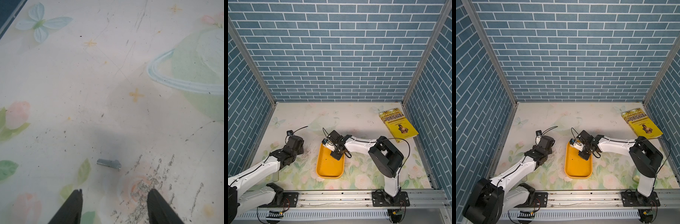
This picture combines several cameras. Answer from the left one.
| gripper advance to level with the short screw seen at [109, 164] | 6.4 cm. |
